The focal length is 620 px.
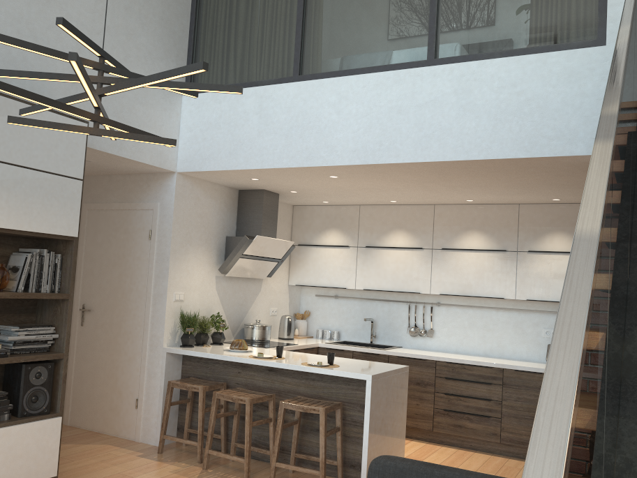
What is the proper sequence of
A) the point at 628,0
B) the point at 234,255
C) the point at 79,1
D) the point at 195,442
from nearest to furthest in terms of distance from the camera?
the point at 628,0
the point at 79,1
the point at 195,442
the point at 234,255

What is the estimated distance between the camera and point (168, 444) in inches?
212

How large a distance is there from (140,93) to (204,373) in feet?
8.07

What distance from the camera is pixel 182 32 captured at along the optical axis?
555cm

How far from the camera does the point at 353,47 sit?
4.85 meters

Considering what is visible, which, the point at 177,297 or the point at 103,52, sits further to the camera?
the point at 177,297

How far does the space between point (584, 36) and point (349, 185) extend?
2.31 meters

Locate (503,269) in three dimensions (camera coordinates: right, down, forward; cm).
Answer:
(183, 30, 614)

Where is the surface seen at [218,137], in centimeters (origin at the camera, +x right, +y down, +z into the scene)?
(-86, -87, 533)

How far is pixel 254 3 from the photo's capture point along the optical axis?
534cm

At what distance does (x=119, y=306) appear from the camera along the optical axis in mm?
5679

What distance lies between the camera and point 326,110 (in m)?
4.85

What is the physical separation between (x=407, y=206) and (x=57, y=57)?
4.84 metres

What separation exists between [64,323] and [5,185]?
100cm

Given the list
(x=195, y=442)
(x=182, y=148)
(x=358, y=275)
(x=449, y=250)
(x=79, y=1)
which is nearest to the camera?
(x=79, y=1)

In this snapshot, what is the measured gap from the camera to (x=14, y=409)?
12.8 feet

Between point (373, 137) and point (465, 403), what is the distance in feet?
9.34

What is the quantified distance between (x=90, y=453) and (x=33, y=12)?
338 centimetres

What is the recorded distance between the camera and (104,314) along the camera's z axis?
576 centimetres

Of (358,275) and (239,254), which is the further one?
(358,275)

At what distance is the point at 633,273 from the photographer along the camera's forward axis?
6.26ft

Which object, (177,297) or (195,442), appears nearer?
(195,442)

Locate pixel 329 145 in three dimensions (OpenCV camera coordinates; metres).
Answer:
(0.09, -0.73, 4.81)
